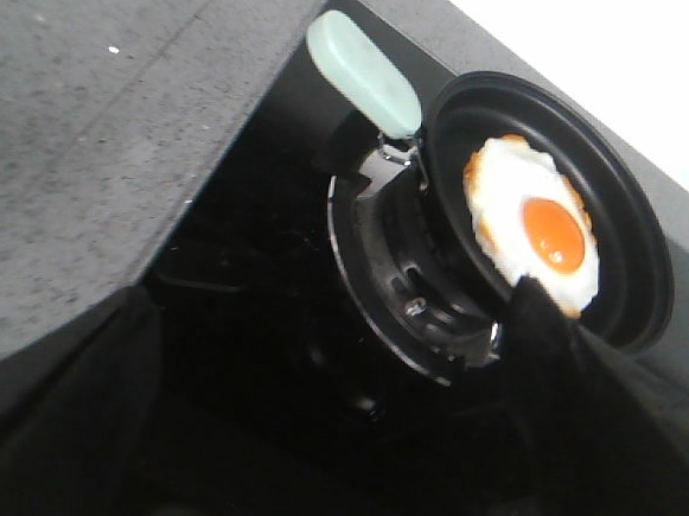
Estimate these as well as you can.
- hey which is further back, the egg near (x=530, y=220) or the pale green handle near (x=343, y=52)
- the egg
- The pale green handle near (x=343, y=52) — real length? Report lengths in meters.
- approximately 0.062 m
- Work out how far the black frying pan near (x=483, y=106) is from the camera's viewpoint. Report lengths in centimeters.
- approximately 34.6 cm
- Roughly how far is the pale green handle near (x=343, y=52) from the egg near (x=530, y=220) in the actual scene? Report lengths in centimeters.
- approximately 14.3 cm
